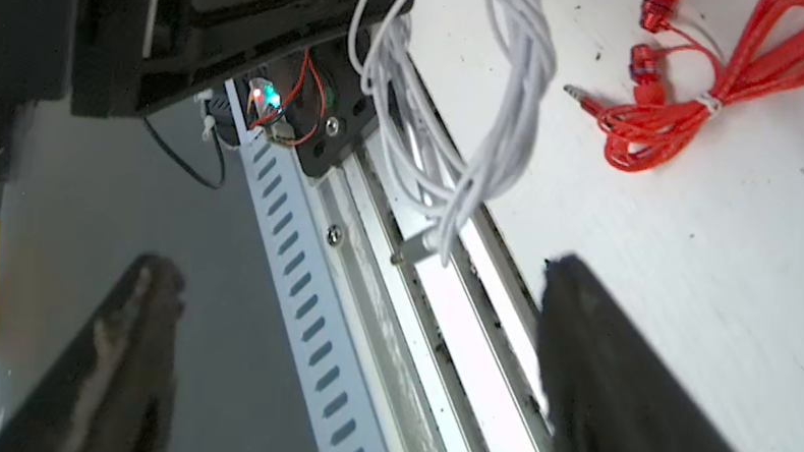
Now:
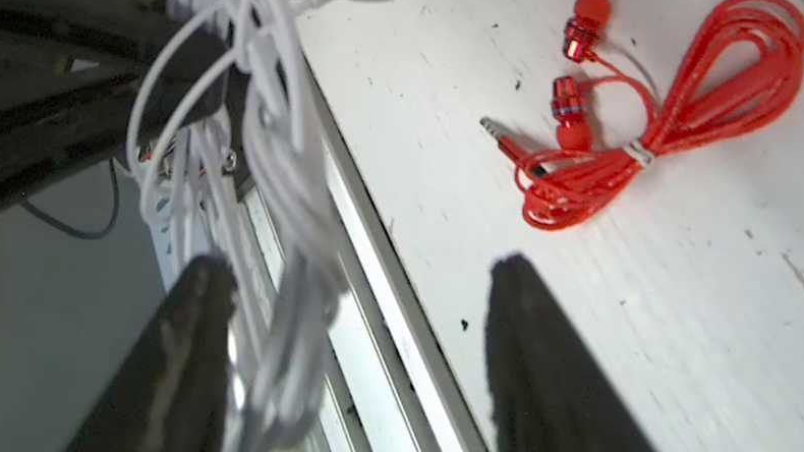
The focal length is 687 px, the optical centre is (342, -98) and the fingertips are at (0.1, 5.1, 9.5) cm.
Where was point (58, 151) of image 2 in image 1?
[302, 25]
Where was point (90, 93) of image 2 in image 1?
out of view
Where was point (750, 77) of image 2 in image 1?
out of view
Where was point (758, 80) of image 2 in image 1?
out of view
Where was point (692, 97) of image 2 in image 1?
[755, 54]
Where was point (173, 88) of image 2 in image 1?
out of view
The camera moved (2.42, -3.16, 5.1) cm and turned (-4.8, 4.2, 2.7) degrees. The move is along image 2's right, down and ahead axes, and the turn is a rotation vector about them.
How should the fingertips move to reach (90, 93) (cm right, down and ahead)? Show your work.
In image 1: out of view, so can't triangulate
Estimated depth: about 12.9 cm
Right of the camera: about -4.8 cm
Down from the camera: about 3.4 cm
Offset = (right, down, depth) - fingertips = (-4.8, 3.4, 12.9) - (0.1, 5.1, 9.5) = (-4.9, -1.7, 3.4) cm
Would the fingertips close on that exact spot? no
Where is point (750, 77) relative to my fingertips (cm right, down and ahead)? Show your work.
In image 1: out of view, so can't triangulate
Estimated depth: about 20.0 cm
Right of the camera: about 11.9 cm
Down from the camera: about 4.8 cm
Offset = (right, down, depth) - fingertips = (11.9, 4.8, 20.0) - (0.1, 5.1, 9.5) = (11.8, -0.3, 10.5) cm
Would the fingertips close on that exact spot? no
